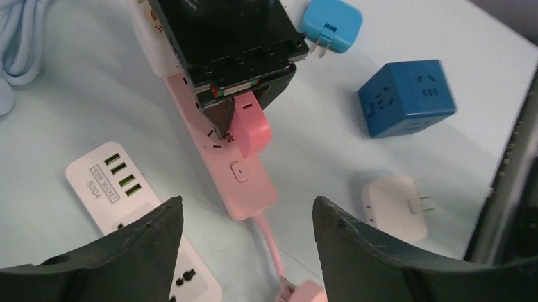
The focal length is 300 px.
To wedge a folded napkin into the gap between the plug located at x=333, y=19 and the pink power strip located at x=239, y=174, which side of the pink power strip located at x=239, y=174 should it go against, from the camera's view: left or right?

right

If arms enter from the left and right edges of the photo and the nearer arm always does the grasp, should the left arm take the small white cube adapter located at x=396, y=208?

no

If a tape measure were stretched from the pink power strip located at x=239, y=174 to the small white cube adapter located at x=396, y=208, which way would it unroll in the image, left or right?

right

